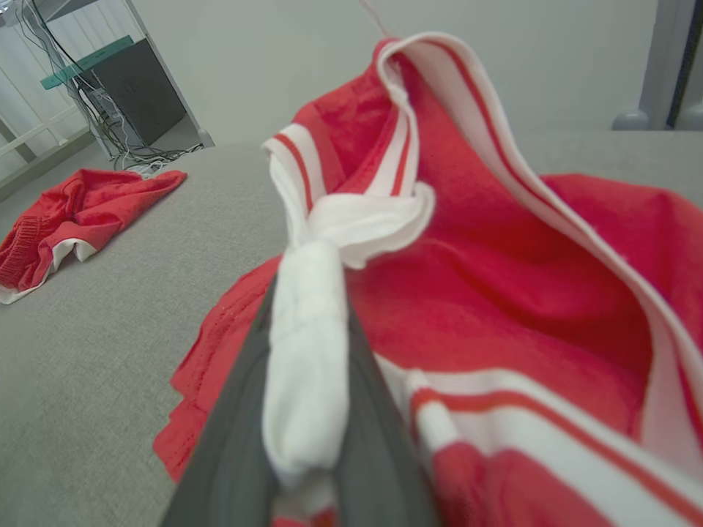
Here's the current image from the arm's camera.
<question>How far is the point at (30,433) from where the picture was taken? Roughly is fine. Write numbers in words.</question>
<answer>eight inches</answer>
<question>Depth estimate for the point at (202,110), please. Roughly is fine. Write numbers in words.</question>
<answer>thirty-five inches</answer>
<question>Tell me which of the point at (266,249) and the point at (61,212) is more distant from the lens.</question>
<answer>the point at (61,212)</answer>
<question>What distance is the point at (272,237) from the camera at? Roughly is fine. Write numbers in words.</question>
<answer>eleven inches</answer>
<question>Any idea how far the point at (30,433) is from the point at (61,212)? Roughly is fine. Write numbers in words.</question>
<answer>ten inches</answer>
